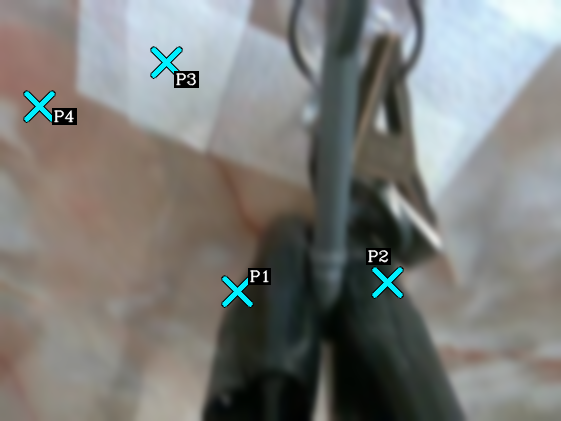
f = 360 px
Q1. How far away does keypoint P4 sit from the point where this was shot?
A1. 88 millimeters

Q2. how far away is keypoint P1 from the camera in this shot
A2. 70 millimeters

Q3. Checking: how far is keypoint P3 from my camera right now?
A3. 84 millimeters

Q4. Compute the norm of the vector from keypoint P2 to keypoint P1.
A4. 29 millimeters

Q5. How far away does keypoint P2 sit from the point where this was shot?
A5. 66 millimeters

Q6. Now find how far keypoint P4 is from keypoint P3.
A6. 35 millimeters

